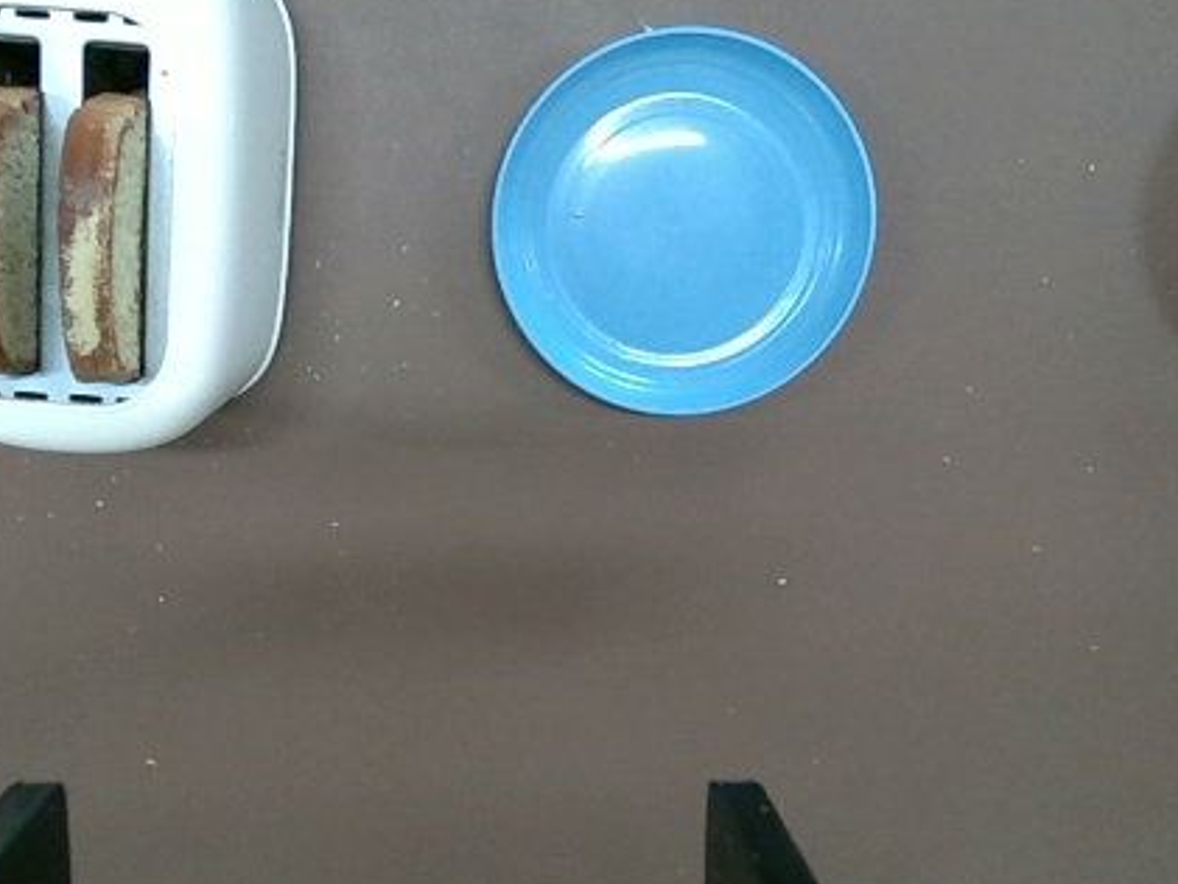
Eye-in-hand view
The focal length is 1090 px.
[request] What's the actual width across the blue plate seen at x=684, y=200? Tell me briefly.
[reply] The physical width of the blue plate seen at x=684, y=200 comes out to 19.7cm.
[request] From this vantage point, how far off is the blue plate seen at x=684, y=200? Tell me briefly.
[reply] The distance between the lens and the blue plate seen at x=684, y=200 is 57.3cm.
